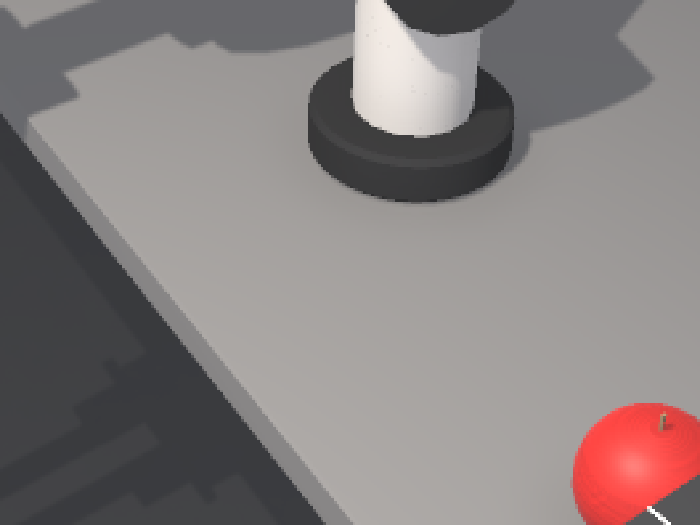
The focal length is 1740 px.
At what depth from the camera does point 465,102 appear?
3.719ft

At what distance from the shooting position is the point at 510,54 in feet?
4.18

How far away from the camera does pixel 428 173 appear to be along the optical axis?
43.87 inches

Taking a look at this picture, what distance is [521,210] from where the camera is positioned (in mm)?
1131

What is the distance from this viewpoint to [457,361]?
101.8cm
